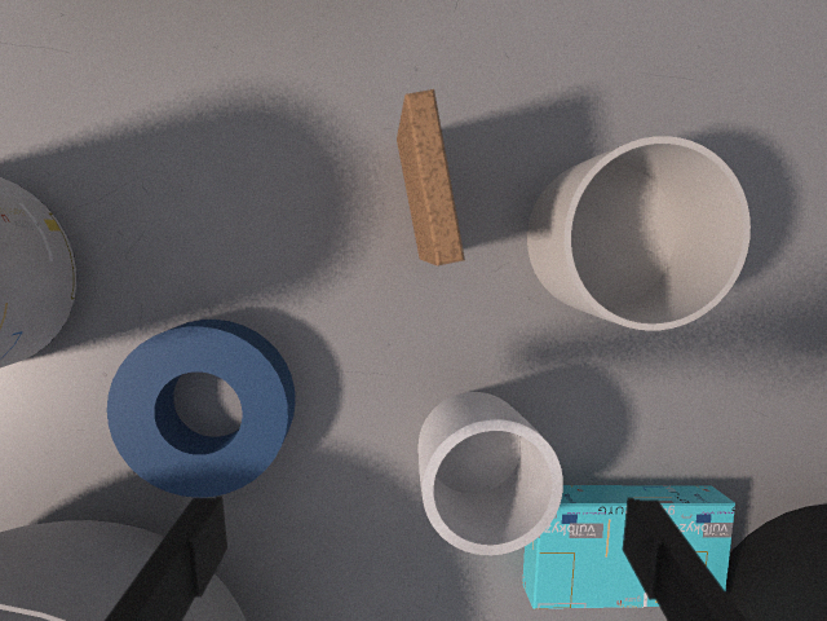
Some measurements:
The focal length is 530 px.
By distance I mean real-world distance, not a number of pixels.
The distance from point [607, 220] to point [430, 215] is 98 mm.
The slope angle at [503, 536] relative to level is 88°.
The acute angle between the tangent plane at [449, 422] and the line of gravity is 2°.
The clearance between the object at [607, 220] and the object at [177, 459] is 108 mm.
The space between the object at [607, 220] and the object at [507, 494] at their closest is 46 mm.
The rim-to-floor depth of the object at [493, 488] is 36 mm.
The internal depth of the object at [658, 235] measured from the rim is 40 mm.
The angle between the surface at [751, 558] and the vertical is 0°.
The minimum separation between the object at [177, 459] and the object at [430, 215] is 68 mm.
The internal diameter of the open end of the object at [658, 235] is 59 mm.
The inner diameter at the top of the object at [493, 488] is 42 mm.
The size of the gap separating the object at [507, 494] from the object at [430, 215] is 57 mm.
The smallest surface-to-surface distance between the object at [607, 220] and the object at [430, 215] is 36 mm.
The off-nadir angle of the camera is 8°.
